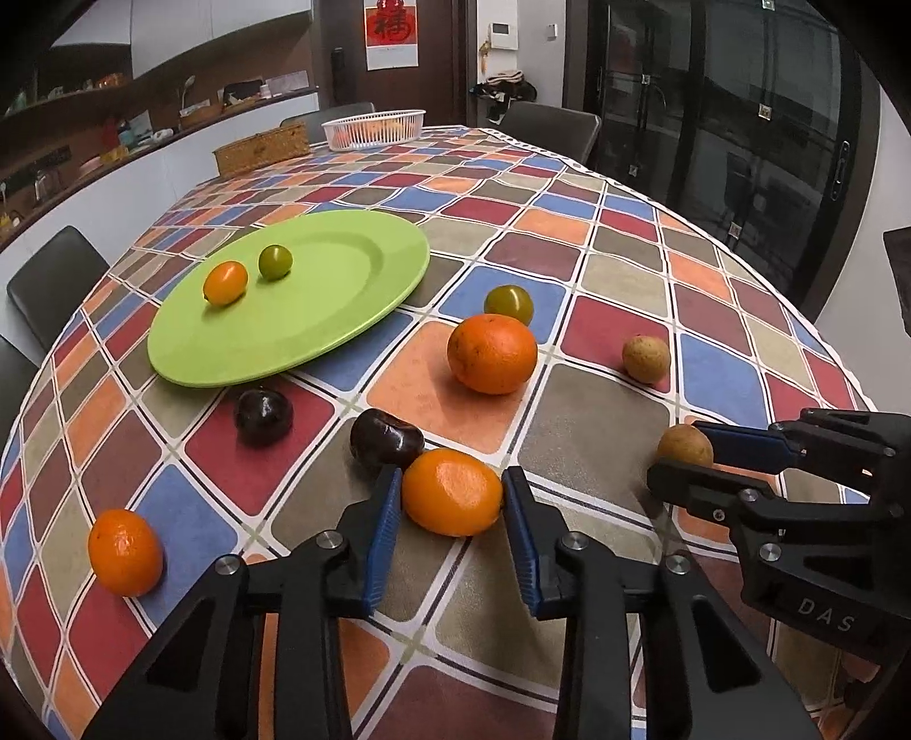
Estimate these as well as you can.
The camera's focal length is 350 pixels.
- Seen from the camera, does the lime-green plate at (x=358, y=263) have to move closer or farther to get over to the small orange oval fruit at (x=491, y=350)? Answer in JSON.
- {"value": "closer"}
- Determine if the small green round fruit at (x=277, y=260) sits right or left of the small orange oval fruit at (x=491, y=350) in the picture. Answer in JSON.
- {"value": "left"}
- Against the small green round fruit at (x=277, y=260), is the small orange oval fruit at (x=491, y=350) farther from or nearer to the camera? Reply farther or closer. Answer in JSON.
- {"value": "closer"}
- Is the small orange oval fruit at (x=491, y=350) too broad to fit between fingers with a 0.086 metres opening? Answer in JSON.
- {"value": false}
